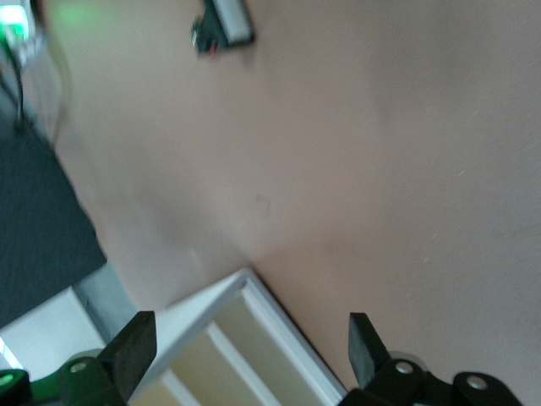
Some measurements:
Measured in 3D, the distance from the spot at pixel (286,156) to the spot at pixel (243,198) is 8.9 centimeters.
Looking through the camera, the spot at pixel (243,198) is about 38.5 centimeters away.
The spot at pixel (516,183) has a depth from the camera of 22.0 centimeters.
